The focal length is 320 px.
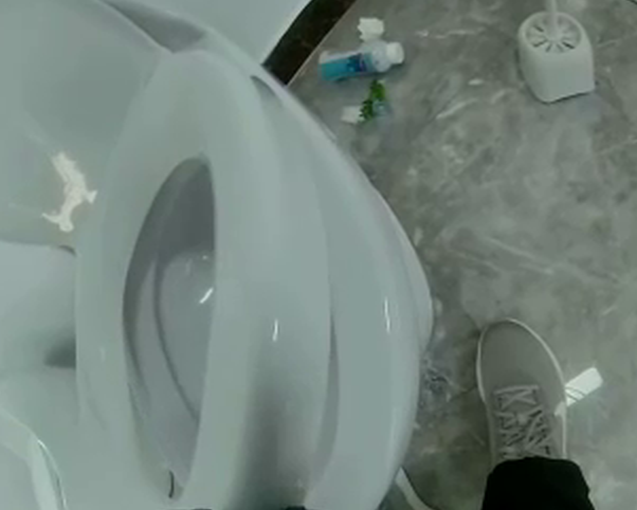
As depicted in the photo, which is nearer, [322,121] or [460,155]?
[460,155]

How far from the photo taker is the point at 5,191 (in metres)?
0.315

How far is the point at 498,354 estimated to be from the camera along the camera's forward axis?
40.3cm

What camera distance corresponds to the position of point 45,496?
525mm

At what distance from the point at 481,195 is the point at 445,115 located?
16.4cm

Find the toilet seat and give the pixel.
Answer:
(257, 379)

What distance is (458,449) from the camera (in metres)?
0.436

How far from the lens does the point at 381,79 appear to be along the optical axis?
2.169ft

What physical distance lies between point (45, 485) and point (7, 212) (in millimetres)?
806

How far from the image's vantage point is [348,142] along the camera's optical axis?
68.5 centimetres

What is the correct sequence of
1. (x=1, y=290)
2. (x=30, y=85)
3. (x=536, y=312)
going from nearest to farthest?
(x=30, y=85), (x=536, y=312), (x=1, y=290)

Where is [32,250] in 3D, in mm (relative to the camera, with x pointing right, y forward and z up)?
(-763, 677, 64)

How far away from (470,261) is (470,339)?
0.391 ft

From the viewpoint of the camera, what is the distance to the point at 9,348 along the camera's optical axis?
0.780 meters

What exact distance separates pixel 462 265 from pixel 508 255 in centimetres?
7.1

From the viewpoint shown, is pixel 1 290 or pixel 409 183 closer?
pixel 409 183

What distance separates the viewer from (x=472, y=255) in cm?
50.1

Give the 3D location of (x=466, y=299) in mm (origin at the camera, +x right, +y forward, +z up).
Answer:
(231, 491, -59)
